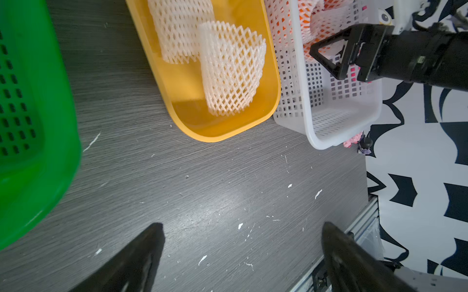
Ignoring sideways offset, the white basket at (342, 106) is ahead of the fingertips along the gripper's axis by 32 centimeters.
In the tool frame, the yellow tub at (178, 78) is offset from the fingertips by 8 centimeters left, 6 centimeters up and 17 centimeters forward.
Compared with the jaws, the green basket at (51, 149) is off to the left.
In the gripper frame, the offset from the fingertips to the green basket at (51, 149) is 11 centimeters left, 4 centimeters up and 2 centimeters forward.
